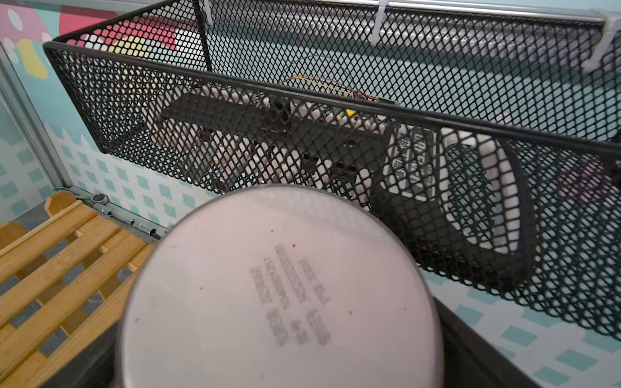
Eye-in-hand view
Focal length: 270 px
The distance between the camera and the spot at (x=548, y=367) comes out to 42.6cm.
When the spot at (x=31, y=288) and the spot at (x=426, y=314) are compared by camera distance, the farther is the spot at (x=31, y=288).
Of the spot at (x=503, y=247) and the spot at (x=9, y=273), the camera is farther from the spot at (x=9, y=273).
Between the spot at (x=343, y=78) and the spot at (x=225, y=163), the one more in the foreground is the spot at (x=225, y=163).
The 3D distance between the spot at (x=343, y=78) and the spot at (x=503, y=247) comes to 18.7cm.
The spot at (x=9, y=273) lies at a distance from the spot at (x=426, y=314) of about 26.0cm.
